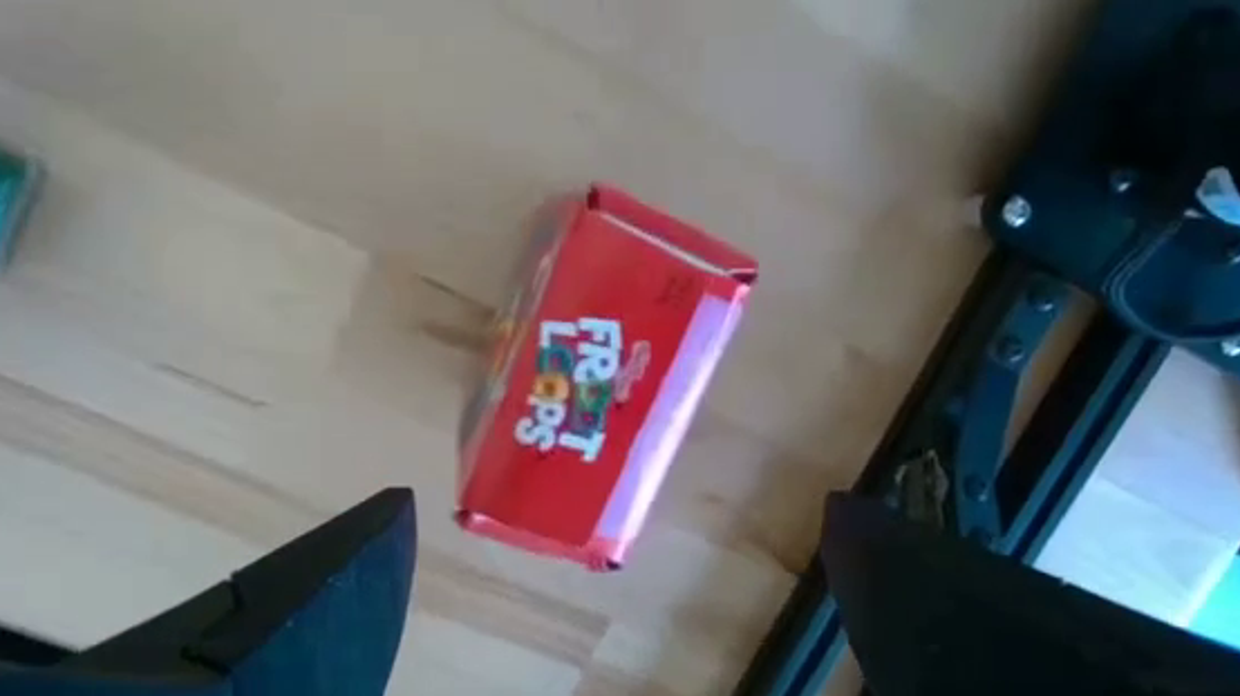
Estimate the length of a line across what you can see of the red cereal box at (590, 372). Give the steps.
Physical size: about 7.5 cm
Endpoints: (510, 543), (665, 216)
Apparent size = sqrt((665 - 510)^2 + (543 - 216)^2) = 362 px
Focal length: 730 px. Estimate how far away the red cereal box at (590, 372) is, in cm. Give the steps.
Distance = focal length * physical size / apparent size = 730 * 7.5 / 362 = 15.1 cm
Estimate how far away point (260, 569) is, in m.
0.077
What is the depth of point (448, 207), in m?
0.254
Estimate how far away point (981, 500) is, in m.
0.245
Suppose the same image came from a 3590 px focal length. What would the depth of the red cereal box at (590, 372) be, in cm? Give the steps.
Distance = focal length * physical size / apparent size = 3590 * 7.5 / 362 = 74.4 cm
